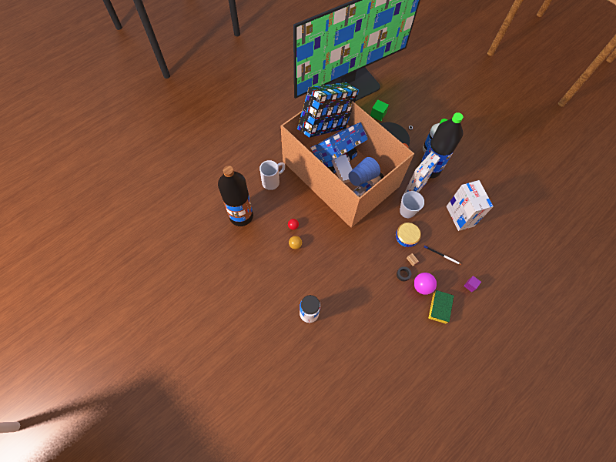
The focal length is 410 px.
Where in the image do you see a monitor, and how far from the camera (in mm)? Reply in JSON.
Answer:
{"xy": [349, 43], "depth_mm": 1546}

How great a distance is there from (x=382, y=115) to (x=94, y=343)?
4.363 ft

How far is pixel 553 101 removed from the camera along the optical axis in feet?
5.79

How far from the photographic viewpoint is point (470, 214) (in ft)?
4.60

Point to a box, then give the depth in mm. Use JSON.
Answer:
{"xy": [339, 143], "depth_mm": 1415}

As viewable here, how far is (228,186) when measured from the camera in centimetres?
126.6

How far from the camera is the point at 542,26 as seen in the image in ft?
6.38

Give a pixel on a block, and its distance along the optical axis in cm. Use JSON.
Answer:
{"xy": [379, 110], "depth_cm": 166.1}

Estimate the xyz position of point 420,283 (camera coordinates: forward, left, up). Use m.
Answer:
(1.363, -0.369, -0.174)

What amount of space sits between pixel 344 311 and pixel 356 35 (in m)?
1.00

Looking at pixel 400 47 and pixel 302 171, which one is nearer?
pixel 302 171

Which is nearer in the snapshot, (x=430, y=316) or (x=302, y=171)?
(x=430, y=316)

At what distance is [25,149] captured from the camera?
160.9 centimetres

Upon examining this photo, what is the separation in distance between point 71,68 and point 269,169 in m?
1.01

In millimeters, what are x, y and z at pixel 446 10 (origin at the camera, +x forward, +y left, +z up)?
(1975, -659, 1052)

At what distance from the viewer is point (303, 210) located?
153.0cm

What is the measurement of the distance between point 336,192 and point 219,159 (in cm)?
50.9

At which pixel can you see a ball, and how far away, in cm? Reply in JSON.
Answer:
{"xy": [425, 283], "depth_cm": 135.5}

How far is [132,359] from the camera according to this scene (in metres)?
1.31

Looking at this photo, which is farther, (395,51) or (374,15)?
(395,51)

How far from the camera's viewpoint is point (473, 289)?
4.573ft
